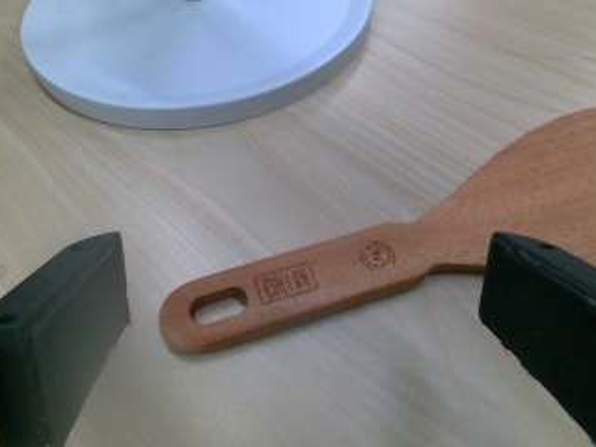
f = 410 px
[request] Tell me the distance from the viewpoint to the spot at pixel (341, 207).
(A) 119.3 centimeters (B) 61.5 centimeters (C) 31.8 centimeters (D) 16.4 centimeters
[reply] (D)
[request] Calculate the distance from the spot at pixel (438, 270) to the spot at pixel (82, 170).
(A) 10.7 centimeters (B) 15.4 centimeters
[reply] (B)
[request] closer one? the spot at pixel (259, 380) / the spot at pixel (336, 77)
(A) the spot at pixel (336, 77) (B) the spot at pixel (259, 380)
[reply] (B)
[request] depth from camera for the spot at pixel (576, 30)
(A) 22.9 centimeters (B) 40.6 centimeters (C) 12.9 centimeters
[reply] (A)
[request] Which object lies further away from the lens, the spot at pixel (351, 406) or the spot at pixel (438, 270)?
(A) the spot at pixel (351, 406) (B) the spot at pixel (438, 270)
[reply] (B)
